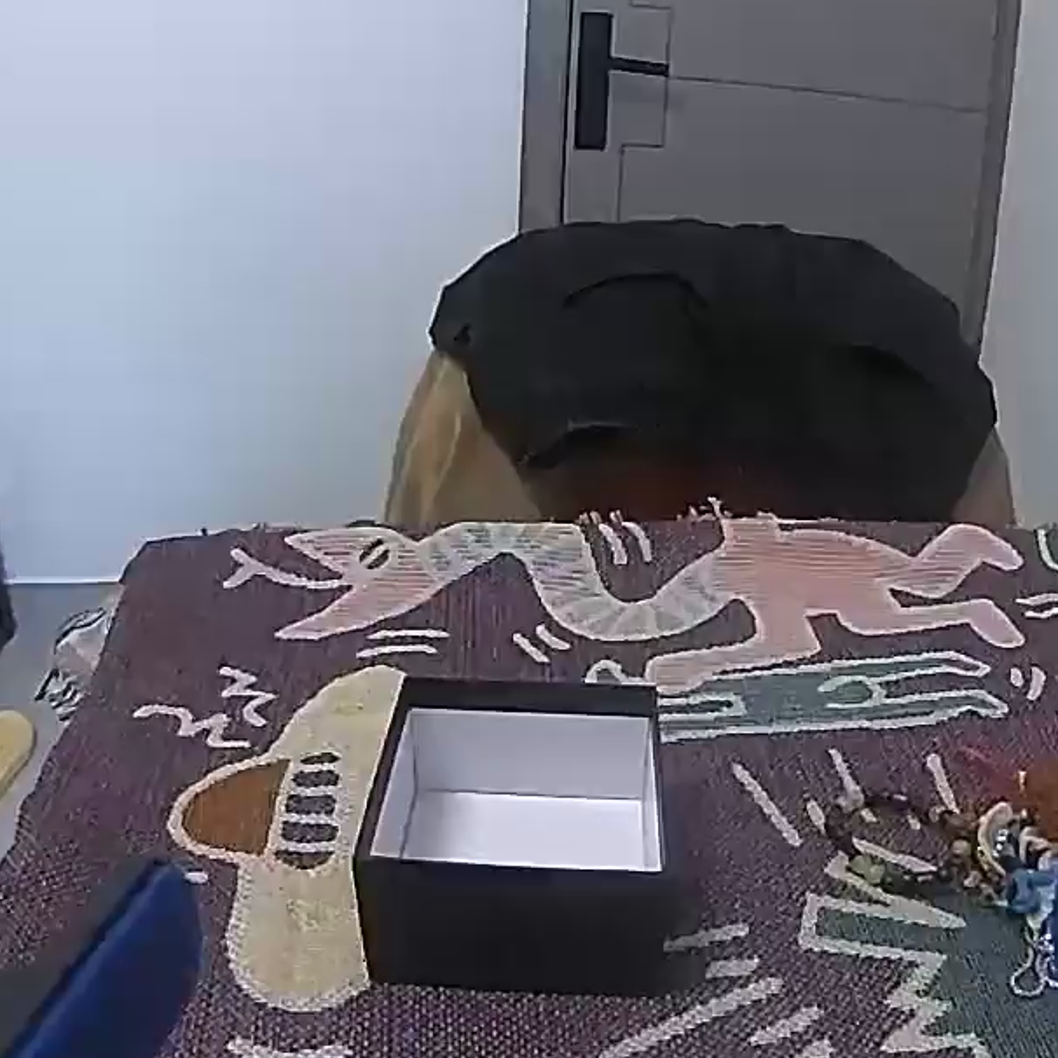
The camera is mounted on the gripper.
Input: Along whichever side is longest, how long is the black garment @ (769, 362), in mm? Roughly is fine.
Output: 480 millimeters, roughly.
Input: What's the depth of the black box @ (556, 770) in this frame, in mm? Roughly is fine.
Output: It's about 450 millimeters away.
